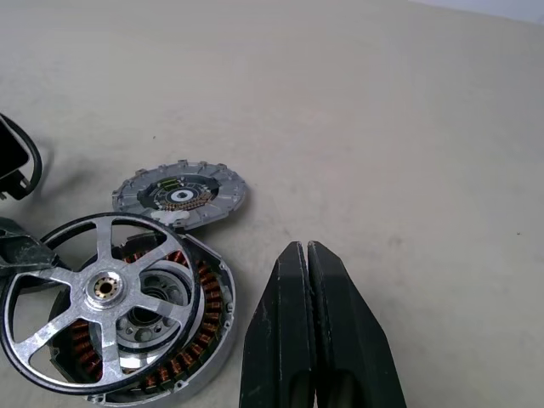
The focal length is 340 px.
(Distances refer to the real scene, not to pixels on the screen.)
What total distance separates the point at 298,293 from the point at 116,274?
0.277ft

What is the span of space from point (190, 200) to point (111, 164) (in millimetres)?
76

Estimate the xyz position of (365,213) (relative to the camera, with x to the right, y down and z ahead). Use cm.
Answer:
(5.7, 0.7, 19.8)

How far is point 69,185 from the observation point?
8.16 inches

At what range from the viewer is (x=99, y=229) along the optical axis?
0.144m

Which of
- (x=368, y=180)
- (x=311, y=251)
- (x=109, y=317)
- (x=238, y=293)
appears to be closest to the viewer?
(x=311, y=251)

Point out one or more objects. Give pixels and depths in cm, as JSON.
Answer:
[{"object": "grey notched lid", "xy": [179, 195], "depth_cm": 18.6}, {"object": "spoked rotor", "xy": [100, 302], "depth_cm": 12.0}, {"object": "motor housing", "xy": [184, 340], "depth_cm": 12.2}]

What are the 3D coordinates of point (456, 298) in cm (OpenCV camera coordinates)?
(9.0, 4.6, 16.1)

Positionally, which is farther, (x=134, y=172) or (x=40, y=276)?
(x=134, y=172)

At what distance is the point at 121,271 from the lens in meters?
0.129

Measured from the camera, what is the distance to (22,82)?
0.298 metres

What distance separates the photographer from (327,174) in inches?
8.63

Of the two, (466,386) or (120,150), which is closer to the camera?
(466,386)

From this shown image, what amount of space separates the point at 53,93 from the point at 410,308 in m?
0.319

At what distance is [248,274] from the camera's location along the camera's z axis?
0.169 metres

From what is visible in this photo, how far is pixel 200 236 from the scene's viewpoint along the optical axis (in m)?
0.182

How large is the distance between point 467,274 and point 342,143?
118 millimetres

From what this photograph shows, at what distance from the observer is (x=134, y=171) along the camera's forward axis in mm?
216
